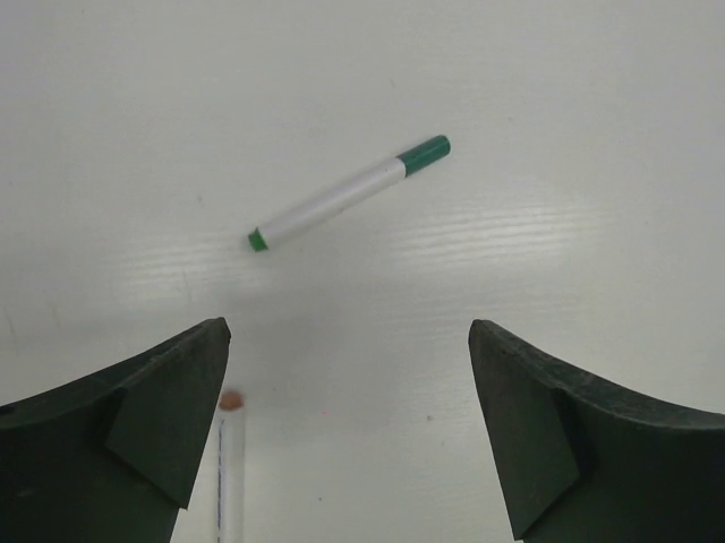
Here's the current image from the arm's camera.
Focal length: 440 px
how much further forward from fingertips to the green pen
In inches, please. Something like 4.1 in.
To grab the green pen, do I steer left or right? Hmm, left.
